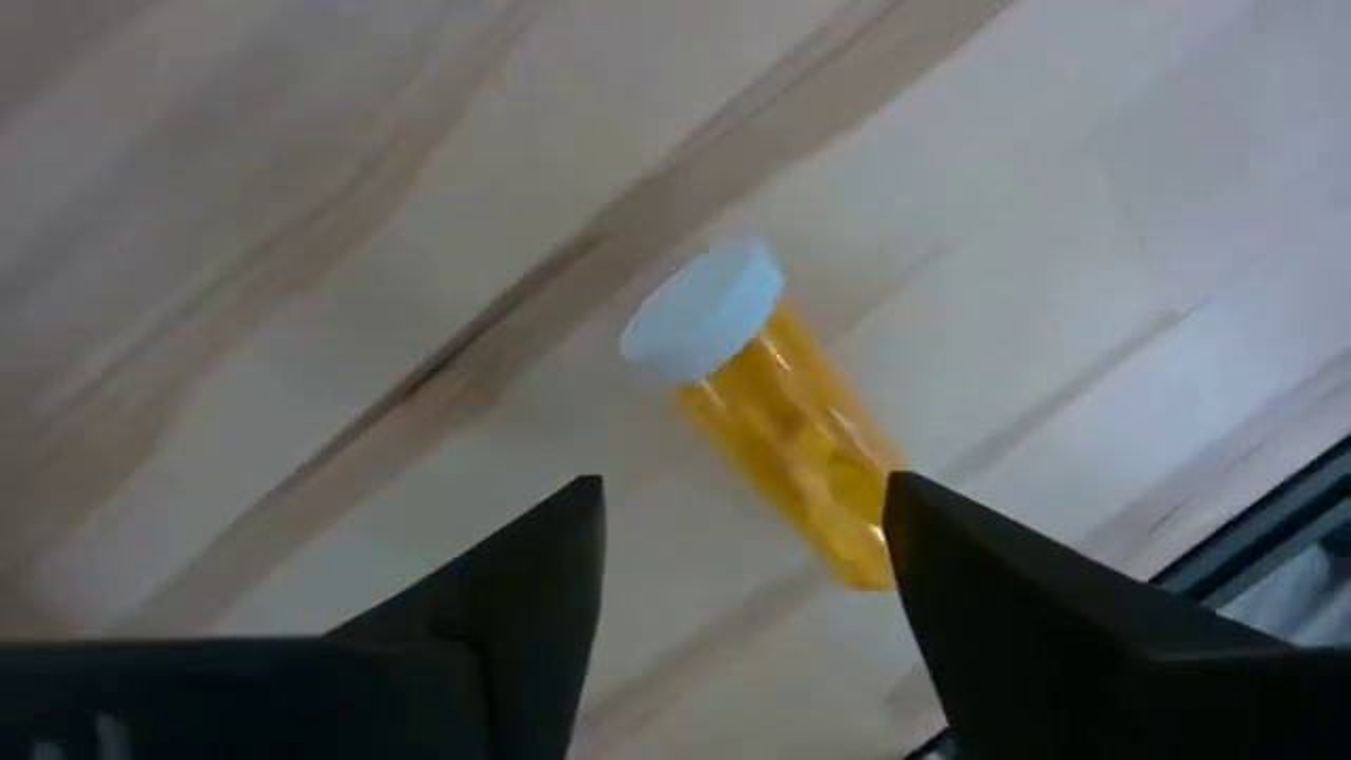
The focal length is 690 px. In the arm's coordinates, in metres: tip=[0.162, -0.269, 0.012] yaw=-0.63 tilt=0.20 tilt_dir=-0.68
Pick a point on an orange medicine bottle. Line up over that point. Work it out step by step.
Orange medicine bottle: pixel (798, 442)
Where the gripper would land: (720, 460)
Gap right in the image ≈ 0.012 m
Gap up in the image ≈ 0.006 m
Image right, in the arm's axes = (cos(yaw), sin(yaw)) = (cos(-0.63), sin(-0.63)) = (0.808, -0.589)
Image up, in the arm's axes = (-sin(yaw), cos(yaw)) = (0.589, 0.808)
Move = gap right · image right + gap up · image up = 0.012 · (0.808, -0.589) + 0.006 · (0.589, 0.808) = (0.013, -0.002) m
New position = tip + move = (0.162, -0.269) + (0.013, -0.002) = (0.175, -0.271) m
Distance to move = √(0.013² + (-0.002)²) = 0.013 m
Already lined up (within 0.02 m)? 0.013 < 0.02, so yes
